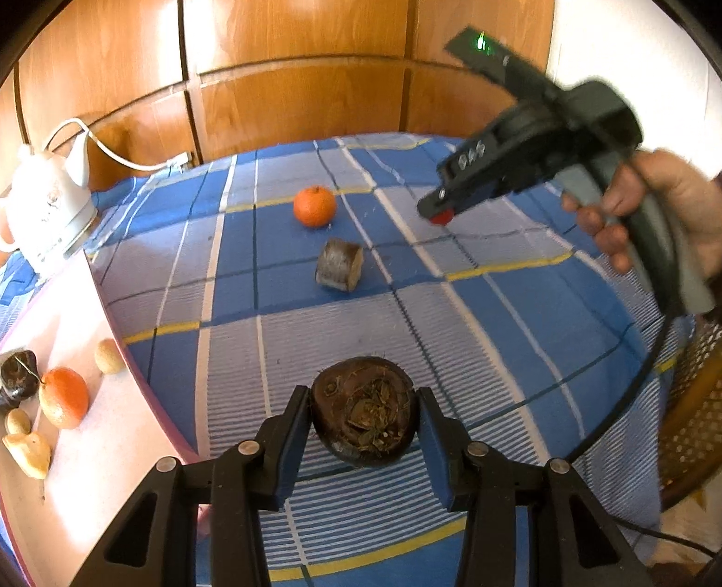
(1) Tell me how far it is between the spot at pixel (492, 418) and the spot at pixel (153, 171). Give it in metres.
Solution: 0.599 meters
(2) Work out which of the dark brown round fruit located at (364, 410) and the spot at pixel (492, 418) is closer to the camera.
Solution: the dark brown round fruit located at (364, 410)
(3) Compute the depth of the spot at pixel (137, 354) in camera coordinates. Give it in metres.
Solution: 0.148 meters
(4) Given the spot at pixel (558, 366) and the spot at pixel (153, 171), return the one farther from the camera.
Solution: the spot at pixel (153, 171)
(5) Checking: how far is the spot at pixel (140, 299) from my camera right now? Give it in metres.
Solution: 0.184 meters
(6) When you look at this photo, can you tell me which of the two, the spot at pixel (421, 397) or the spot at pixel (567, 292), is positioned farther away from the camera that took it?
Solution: the spot at pixel (567, 292)
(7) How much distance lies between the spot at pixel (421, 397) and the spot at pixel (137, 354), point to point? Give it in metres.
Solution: 0.183 meters
